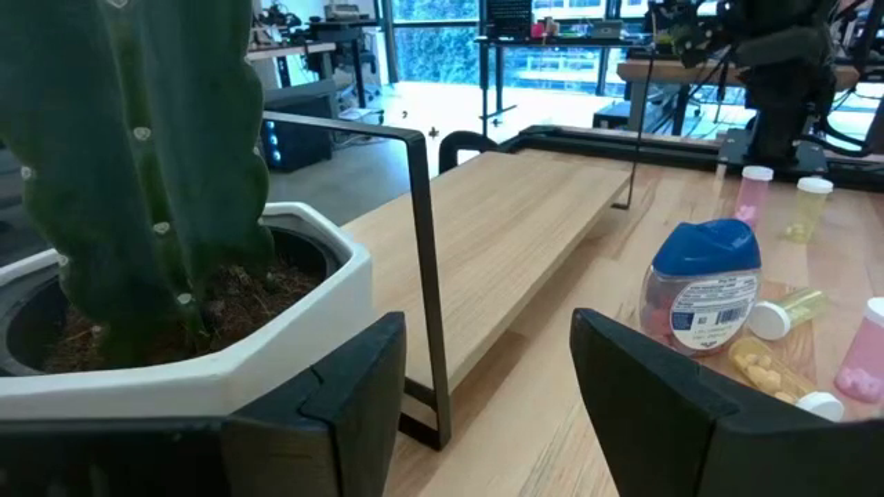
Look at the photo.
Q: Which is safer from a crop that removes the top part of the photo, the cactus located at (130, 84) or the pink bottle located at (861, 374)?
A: the pink bottle
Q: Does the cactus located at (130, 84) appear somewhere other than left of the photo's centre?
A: no
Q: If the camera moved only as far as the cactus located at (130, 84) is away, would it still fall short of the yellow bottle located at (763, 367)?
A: yes
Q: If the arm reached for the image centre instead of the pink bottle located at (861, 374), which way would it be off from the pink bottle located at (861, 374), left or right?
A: left
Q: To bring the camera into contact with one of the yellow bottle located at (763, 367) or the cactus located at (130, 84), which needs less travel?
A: the cactus
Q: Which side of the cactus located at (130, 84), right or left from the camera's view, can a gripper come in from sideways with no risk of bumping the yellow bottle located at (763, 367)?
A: left
